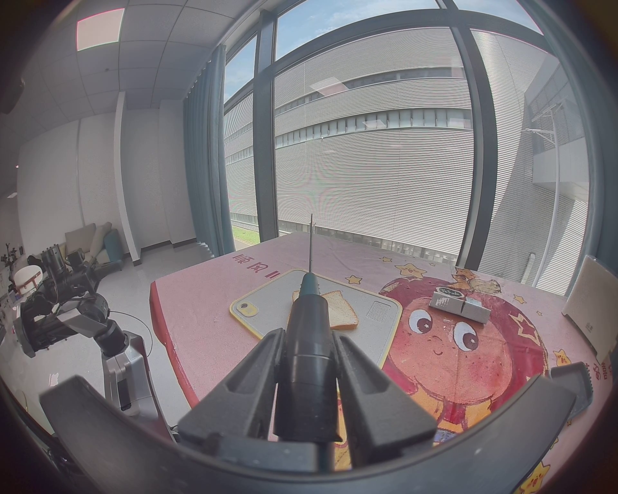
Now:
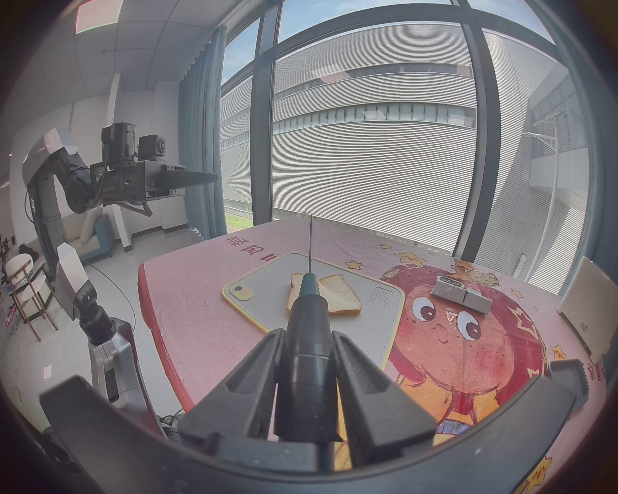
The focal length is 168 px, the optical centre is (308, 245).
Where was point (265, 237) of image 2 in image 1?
[269, 254]
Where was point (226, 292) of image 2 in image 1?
[233, 309]
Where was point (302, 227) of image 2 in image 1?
[305, 243]
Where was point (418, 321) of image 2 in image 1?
[414, 333]
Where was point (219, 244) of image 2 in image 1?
[226, 262]
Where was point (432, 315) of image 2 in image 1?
[428, 327]
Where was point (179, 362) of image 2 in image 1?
[190, 372]
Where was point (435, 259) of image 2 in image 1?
[436, 269]
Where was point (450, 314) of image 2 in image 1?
[447, 325]
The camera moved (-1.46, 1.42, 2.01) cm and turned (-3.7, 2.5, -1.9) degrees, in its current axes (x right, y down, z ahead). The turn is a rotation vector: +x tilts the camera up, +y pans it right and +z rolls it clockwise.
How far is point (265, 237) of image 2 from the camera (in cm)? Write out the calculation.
Match in image 1: (269, 254)
Lens distortion: small
Corrected for the turn = (269, 254) rotated by (3.7, -2.5, 1.9) degrees = (261, 242)
Shift in y = 242 - 237 = 5 px, too small to triangulate
Depth by eye ≈ 49.5 cm
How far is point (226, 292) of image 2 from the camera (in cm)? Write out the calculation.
Match in image 1: (233, 309)
Lens distortion: too large to triangulate
Depth by eye ≈ 25.5 cm
